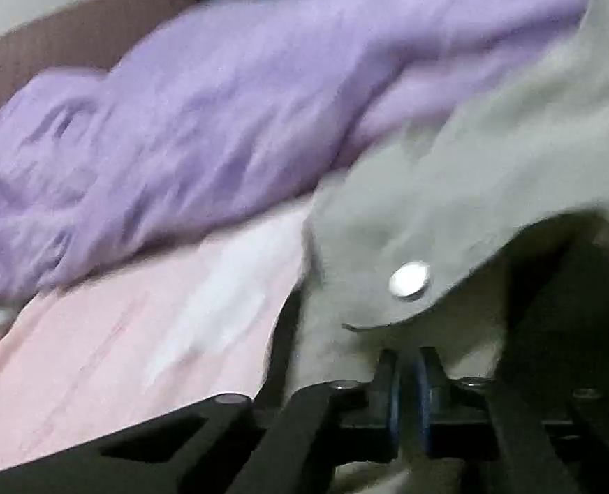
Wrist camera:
For the point at (53, 292) versus the point at (420, 36), the deeper object is the point at (53, 292).
By my estimate, the point at (591, 426) is 0.07 metres from the camera.
Measured from the camera, the point at (262, 69) is 0.59 metres away.
Looking through the camera, the point at (70, 42) is about 1.45 metres away.
